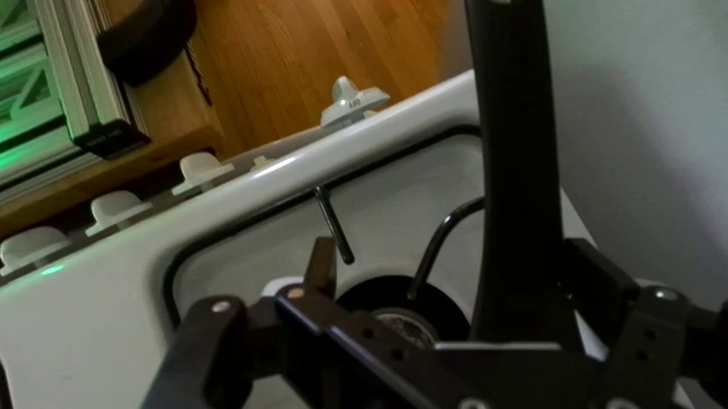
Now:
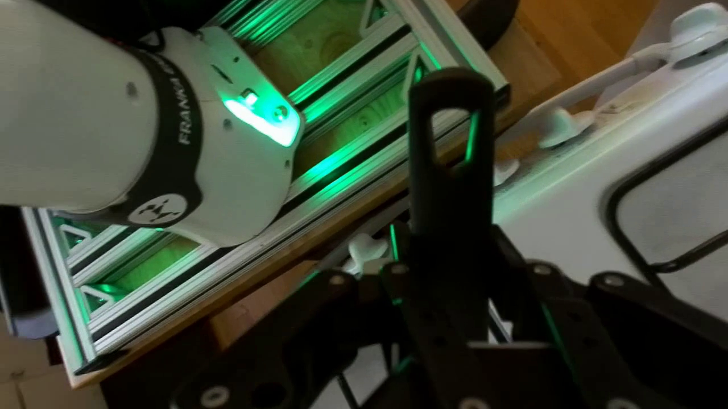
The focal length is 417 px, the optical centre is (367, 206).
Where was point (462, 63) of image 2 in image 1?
[82, 87]
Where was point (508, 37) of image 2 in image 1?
[171, 71]
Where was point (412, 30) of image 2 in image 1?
[44, 41]
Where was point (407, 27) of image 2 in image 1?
[40, 37]
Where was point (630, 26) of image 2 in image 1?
hidden
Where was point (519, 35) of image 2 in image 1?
[181, 72]
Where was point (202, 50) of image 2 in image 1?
out of view
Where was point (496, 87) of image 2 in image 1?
[102, 122]
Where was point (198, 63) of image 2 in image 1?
out of view
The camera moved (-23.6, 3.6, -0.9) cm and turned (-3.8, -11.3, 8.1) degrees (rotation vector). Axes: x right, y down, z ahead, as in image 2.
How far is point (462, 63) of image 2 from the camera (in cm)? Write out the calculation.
In image 1: (82, 87)
Lens distortion: small
Without the rotation = (82, 87) rotated by (3.8, 11.3, -8.1) degrees = (172, 104)
Parallax in x = 172 - 462 = -290 px
Pixels from centre = 172 - 367 = -195 px
Depth = (focal length * move right - pixels from centre * move ahead) / parallax = (417 * (-23.6) - (-195) * (-0.9)) / (-290) = (-9841.2 - 175.5) / (-290) = -10016.7 / (-290) = 34.5 cm
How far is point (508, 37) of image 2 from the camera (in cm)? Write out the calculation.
In image 1: (171, 71)
Lens distortion: small
Without the rotation = (171, 71) rotated by (3.8, 11.3, -8.1) degrees = (243, 73)
Parallax in x = 243 - 508 = -265 px
Pixels from centre = 243 - 367 = -124 px
Depth = (focal length * move right - pixels from centre * move ahead) / parallax = (417 * (-23.6) - (-124) * (-0.9)) / (-265) = (-9841.2 - 111.6) / (-265) = -9952.8 / (-265) = 37.6 cm
